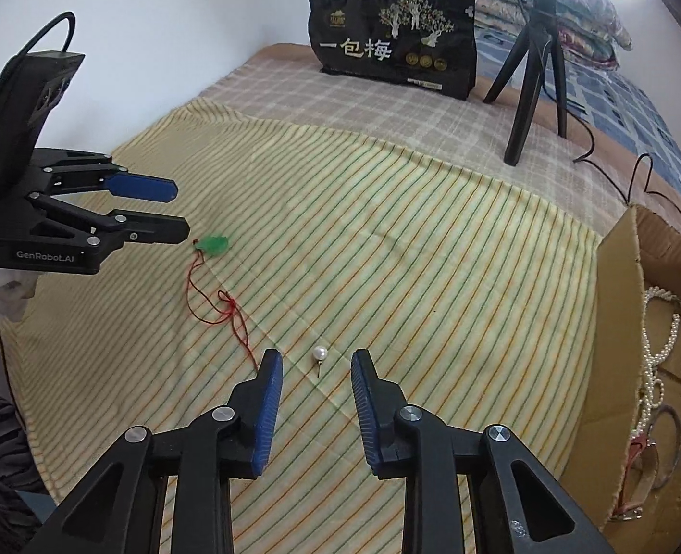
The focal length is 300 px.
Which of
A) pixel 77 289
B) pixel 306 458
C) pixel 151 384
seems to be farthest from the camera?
pixel 77 289

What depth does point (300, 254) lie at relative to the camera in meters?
0.210

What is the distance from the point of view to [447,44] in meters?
0.261

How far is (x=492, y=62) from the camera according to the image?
0.419 meters

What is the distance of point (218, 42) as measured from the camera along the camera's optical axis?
37.1 cm

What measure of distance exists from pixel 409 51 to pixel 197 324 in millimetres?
390

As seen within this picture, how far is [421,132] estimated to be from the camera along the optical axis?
0.272 metres

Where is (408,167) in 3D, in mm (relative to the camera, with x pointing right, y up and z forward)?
(62, 97, 247)

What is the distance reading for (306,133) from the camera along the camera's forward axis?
0.284m

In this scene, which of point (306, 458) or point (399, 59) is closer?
point (306, 458)

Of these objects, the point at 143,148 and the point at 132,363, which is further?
the point at 143,148

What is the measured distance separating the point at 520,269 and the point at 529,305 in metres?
0.027

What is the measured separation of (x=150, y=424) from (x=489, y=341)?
232mm

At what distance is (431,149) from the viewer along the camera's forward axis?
0.845 ft

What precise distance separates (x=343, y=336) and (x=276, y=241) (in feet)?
0.297

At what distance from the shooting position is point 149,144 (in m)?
0.325

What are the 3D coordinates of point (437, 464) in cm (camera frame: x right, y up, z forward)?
(2.4, -4.3, 5.7)

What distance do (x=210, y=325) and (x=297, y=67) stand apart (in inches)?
17.30

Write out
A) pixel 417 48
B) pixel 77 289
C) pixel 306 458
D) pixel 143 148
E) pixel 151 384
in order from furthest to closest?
pixel 143 148, pixel 417 48, pixel 77 289, pixel 151 384, pixel 306 458

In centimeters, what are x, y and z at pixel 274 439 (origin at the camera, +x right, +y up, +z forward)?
(-3.7, -9.3, 14.9)

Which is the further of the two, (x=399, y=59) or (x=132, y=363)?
(x=399, y=59)

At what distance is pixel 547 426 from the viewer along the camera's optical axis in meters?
0.130

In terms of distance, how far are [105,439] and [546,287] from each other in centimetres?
35.1
